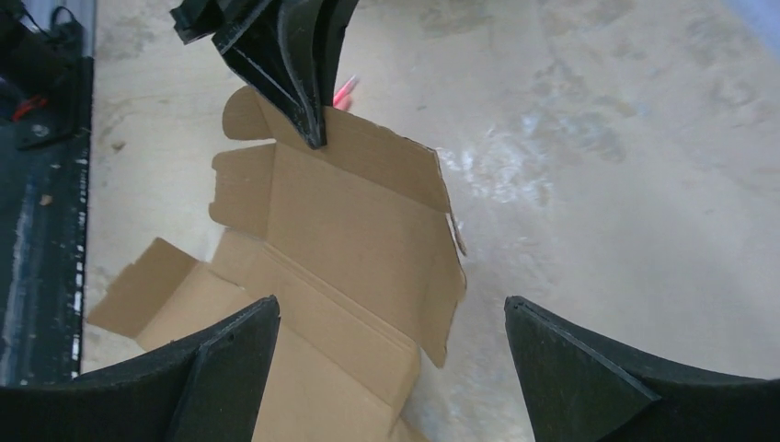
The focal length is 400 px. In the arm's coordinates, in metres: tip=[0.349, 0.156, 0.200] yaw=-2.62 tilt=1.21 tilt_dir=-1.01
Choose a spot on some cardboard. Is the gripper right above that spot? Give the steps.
Cardboard: pixel (337, 243)
Spot straight below the gripper: (416, 372)
Gap right in the picture: about -0.054 m
Gap up in the picture: about 0.089 m
Picture right, in the arm's axes = (cos(yaw), sin(yaw)) = (cos(-2.62), sin(-2.62)) = (-0.867, -0.498)
Picture up, in the arm's axes = (-sin(yaw), cos(yaw)) = (0.498, -0.867)
Move = gap right * picture right + gap up * picture up = -0.054 * (-0.867, -0.498) + 0.089 * (0.498, -0.867) = (0.091, -0.050) m
Goal = tip + move = (0.349, 0.156) + (0.091, -0.050) = (0.440, 0.106) m
Length of the move = sqrt(0.091^2 + (-0.050)^2) = 0.104 m
Lined up (within 0.02 m)? 0.104 >= 0.02, so no
